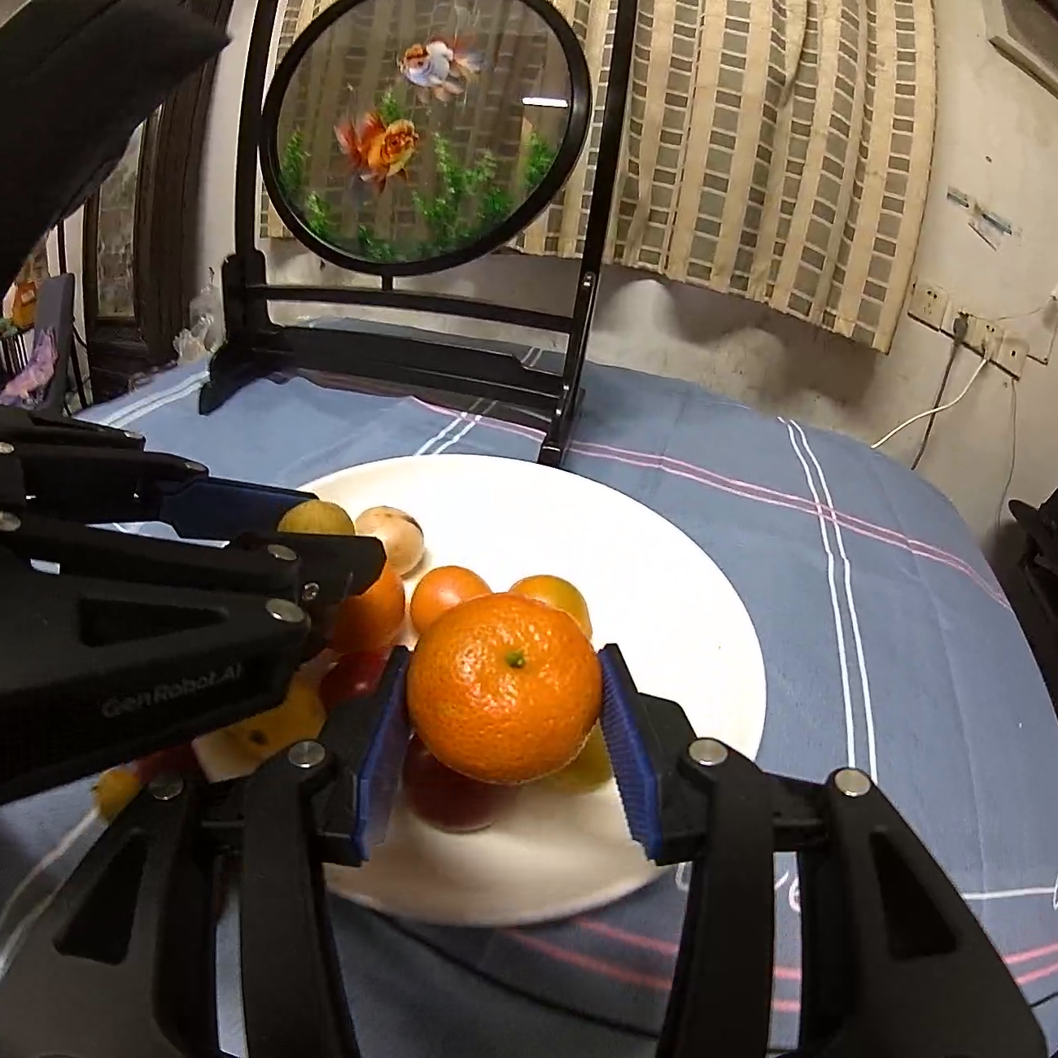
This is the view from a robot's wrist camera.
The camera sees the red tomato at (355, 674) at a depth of 16.7 centimetres.
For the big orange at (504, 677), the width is 4.1 centimetres.
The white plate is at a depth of 29.2 centimetres.
